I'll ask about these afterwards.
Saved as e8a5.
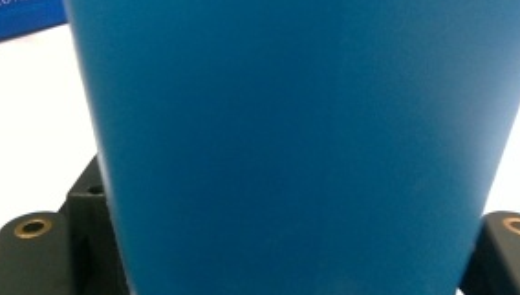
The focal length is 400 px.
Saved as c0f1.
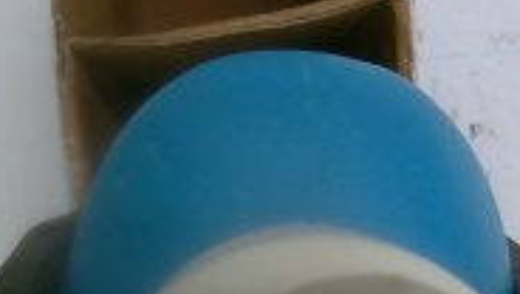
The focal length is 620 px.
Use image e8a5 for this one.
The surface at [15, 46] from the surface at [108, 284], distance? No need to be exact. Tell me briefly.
Around 11 inches.
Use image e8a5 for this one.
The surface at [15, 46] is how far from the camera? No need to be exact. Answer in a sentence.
That's 11 inches.
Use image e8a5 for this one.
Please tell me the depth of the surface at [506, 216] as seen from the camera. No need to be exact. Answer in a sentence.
It's 3 inches away.
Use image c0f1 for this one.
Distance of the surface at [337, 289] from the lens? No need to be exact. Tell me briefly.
Close to 2 inches.
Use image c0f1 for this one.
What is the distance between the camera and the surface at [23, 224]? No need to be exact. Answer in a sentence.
It's roughly 13 inches from the lens.
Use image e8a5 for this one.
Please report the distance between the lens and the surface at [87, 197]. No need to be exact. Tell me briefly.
3 inches or so.
